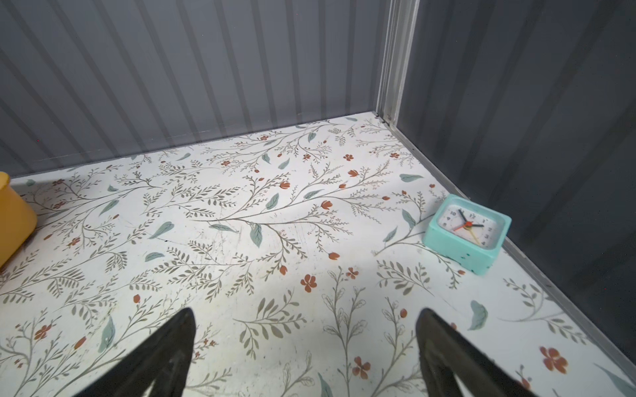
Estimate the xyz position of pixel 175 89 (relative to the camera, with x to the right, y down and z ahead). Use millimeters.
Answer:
(-244, -181, 411)

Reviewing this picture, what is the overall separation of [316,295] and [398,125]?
39.3 cm

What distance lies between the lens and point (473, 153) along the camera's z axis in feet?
1.052

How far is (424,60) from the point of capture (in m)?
0.382

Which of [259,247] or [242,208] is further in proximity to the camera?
[242,208]

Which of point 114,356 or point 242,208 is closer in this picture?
point 114,356

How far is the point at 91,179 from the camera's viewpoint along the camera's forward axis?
1.263ft

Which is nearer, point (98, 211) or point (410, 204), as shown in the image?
point (410, 204)

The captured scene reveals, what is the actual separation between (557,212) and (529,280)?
0.249ft

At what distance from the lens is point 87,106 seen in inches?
15.84

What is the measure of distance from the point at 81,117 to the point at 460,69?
645 millimetres

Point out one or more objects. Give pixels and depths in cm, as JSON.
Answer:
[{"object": "small teal clock", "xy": [467, 232], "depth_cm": 22.8}]

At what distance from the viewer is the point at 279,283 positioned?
23.5 centimetres

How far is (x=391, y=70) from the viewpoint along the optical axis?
0.448 metres

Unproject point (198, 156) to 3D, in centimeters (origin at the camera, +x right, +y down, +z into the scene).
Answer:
(-20.5, -6.6, 41.9)

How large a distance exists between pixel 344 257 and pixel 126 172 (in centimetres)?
40.4

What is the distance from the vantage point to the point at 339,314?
0.210 meters

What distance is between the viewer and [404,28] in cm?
39.8
